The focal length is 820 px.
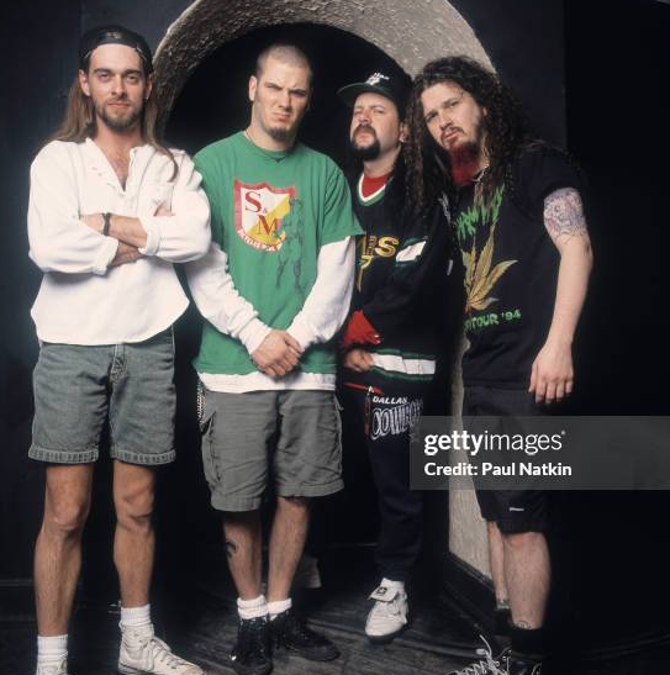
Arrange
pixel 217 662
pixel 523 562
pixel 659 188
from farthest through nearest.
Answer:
pixel 659 188 > pixel 217 662 > pixel 523 562

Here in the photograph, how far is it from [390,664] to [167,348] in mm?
1267

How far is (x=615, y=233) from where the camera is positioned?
13.4ft

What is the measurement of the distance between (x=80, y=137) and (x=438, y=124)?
1.07m

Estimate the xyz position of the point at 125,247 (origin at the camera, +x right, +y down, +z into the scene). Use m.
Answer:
(-0.59, -0.26, 2.32)

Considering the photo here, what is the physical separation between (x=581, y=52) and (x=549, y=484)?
8.39 ft

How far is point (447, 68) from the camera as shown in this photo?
248cm

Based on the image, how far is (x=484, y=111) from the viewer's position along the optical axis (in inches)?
96.4

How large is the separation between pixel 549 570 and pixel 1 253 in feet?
7.23

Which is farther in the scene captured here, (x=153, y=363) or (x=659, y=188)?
(x=659, y=188)

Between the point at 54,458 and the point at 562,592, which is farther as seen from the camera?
the point at 562,592

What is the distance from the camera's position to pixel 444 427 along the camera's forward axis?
10.1 feet

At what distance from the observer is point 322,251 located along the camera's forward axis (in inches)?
104

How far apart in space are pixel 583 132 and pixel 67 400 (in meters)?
2.85

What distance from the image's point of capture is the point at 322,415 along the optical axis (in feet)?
8.66

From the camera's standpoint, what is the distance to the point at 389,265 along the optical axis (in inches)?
109

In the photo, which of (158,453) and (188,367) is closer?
(158,453)

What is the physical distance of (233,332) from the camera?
8.23ft

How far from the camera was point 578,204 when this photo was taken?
2.19m

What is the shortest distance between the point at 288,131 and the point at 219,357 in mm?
746

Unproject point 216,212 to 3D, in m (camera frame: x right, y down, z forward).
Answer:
(-0.37, -0.39, 2.56)

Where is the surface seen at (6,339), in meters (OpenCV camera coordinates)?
(-1.22, 0.01, 3.06)

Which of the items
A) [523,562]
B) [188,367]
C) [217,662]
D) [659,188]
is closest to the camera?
[523,562]
